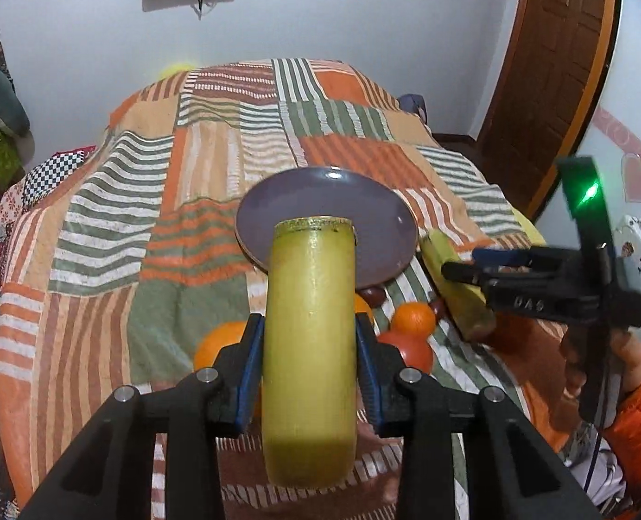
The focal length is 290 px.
So how far away from us is pixel column 533, row 341 in this picture? Use a full sentence.
Answer: The image puts pixel column 533, row 341 at a depth of 21.7 cm.
i need the depth for pixel column 98, row 160
Use a full sentence.
Answer: Relative to the camera, pixel column 98, row 160 sits at a depth of 32.1 cm.
Estimate the true distance between pixel column 107, row 74 and pixel column 98, row 160. Use a full sentence.
Answer: Measured point to point, pixel column 107, row 74 and pixel column 98, row 160 are 103.3 cm apart.
How distant is pixel column 450, row 415 from pixel column 337, row 268? Use a full sentence.
Answer: Measured in 3D, the distance from pixel column 337, row 268 to pixel column 450, row 415 is 6.6 cm.
Is pixel column 107, row 74 or pixel column 337, row 268 the nearer one? Use a full sentence.
Answer: Between pixel column 107, row 74 and pixel column 337, row 268, the lens is nearest to pixel column 337, row 268.
Can you tell how far pixel column 205, row 65 is from the camera? Use a full sentence.
Answer: Relative to the camera, pixel column 205, row 65 sits at a depth of 100.6 cm.
What's the depth of pixel column 450, row 415 in this frame? Use a full sentence.
Answer: Measured from the camera, pixel column 450, row 415 is 6.5 cm away.
At what distance from the camera does pixel column 195, row 93 appear? Use a full sentence.
Answer: The estimated depth of pixel column 195, row 93 from the camera is 43.6 cm.
